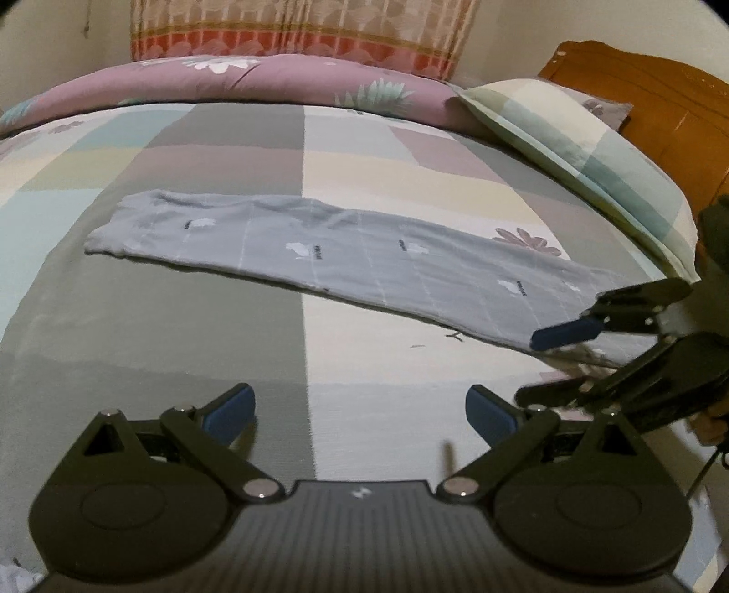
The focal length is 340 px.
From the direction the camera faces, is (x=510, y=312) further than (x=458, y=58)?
No

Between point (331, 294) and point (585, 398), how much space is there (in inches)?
6.94

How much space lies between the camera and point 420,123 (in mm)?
722

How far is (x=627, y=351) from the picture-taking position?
264mm

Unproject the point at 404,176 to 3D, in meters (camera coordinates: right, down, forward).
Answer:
(0.057, -0.178, 0.433)

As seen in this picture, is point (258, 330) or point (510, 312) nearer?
point (258, 330)

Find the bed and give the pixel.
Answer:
(227,319)

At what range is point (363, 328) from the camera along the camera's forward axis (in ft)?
0.732

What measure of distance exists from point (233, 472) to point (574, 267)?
1.422 feet

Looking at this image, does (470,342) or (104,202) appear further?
(104,202)

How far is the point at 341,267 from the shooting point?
26.2 cm

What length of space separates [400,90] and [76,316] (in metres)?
0.770

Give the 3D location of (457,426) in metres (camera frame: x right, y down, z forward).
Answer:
(0.055, 0.068, 0.184)

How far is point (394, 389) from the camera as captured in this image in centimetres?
19.4

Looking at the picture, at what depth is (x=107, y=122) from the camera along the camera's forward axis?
458 mm

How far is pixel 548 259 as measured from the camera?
36.5 centimetres

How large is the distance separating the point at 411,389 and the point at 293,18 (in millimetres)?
2295

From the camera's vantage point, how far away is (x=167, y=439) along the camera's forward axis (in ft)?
0.262
